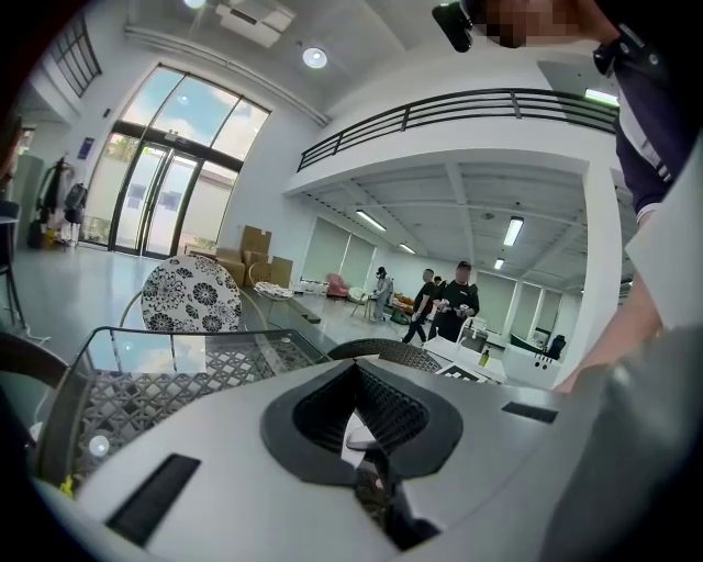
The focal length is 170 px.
what is distance of the spot at (235,203) to the camera
Report lengths in centimeters. Roughly is fine. Leave out the unit.

293

how far away is the spot at (348,137) from the spot at (304,310)
Report lengths in centimeters. Roughly is fine. Leave out the unit.

335

How far is the spot at (235,203) to the spot at (250,261) in centimeters? Roughly is fine. Leave out the unit.

139

For this image, is the camera closer to the spot at (253,159) or not, when compared with the spot at (211,258)? Answer yes or no.

No.

How far from the camera would you say the spot at (250,261) is in centimeters? Roughly is fine. Leave out the unit.

291

Would you say the spot at (339,235) or the spot at (304,310) is farther from the camera?

spot at (339,235)

